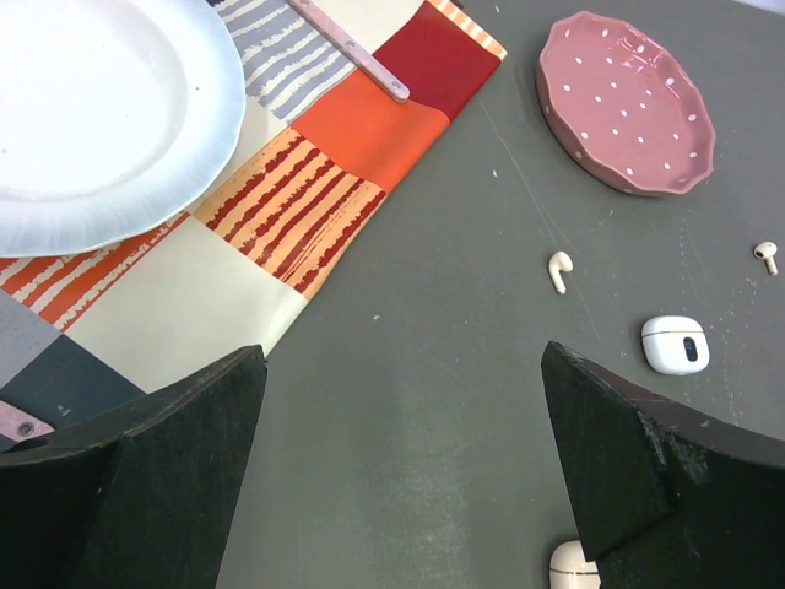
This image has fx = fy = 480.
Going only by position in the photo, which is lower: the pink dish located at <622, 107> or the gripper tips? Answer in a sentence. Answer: The gripper tips are lower in the photo.
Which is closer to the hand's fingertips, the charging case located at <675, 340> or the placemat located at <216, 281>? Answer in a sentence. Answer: Considering the charging case located at <675, 340> and the placemat located at <216, 281>, the one nearest the gripper tips turns out to be the placemat.
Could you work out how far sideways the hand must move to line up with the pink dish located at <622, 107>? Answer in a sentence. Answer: Measured sideways from the fingers, the position of the pink dish is 20.5 cm to the right.
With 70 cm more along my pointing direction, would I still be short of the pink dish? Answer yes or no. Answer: No.
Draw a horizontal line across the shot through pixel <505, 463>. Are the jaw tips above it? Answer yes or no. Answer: Yes.
